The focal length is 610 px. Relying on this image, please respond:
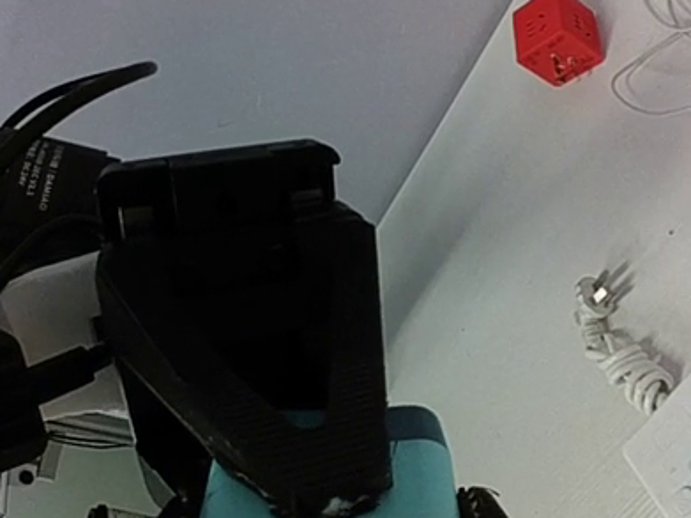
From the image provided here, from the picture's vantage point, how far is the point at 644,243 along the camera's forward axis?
1.376ft

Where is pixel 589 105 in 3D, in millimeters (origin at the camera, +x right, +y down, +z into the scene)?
(218, -134, 499)

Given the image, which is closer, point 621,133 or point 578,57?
point 621,133

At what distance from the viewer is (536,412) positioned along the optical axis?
0.469 metres

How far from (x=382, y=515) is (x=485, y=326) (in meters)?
0.480

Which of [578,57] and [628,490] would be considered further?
[578,57]

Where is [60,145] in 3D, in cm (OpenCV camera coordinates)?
(-10.5, -4.1, 20.6)

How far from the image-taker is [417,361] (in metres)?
0.618

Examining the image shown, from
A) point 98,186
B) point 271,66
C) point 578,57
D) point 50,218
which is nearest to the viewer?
point 98,186

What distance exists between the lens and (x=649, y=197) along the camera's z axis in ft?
1.395

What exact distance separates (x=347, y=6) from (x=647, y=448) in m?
0.497

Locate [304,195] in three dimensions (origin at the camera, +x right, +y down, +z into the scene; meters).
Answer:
(-0.010, -0.016, 0.156)

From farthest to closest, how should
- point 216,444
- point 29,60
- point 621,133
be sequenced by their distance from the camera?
point 29,60 > point 621,133 > point 216,444

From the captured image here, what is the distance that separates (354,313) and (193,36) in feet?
1.722

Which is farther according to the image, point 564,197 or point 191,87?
point 191,87

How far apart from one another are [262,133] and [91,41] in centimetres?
20.9

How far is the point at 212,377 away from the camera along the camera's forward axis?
0.338 feet

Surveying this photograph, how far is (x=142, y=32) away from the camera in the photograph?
1.806 feet

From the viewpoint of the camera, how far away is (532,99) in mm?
564

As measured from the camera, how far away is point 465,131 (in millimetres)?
647

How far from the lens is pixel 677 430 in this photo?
32.9cm

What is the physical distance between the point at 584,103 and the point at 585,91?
12 millimetres

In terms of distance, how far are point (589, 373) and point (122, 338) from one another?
39.4 cm
